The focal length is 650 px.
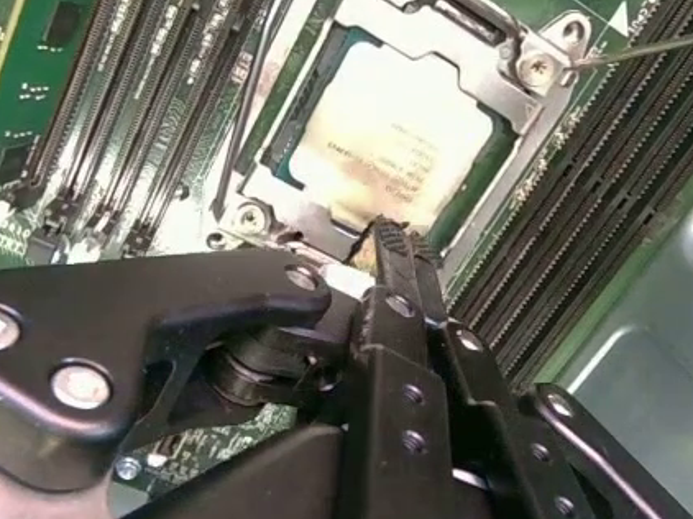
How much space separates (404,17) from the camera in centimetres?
15.9

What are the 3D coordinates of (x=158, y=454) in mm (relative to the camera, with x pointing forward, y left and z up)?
(201, 59, -61)

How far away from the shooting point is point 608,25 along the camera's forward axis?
0.559ft

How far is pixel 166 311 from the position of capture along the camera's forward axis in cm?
8.6

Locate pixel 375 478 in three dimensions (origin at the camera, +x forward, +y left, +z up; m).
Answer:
(0.071, -0.003, -0.024)

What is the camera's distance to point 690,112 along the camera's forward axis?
0.180m

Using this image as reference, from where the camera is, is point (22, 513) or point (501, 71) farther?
point (501, 71)

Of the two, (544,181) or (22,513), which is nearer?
(22,513)

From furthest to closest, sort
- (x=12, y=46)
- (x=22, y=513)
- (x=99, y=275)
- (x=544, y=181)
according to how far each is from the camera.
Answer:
(x=544, y=181) > (x=12, y=46) > (x=99, y=275) > (x=22, y=513)

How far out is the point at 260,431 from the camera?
212mm

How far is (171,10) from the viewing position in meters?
0.157

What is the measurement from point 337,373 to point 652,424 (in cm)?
10.6

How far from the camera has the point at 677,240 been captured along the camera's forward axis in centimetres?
19.4

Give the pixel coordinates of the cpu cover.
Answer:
(286, 105)

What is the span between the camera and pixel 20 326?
7.1cm

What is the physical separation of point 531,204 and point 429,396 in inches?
4.26

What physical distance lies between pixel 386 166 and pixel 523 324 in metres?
0.070

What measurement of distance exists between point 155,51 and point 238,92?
22 millimetres
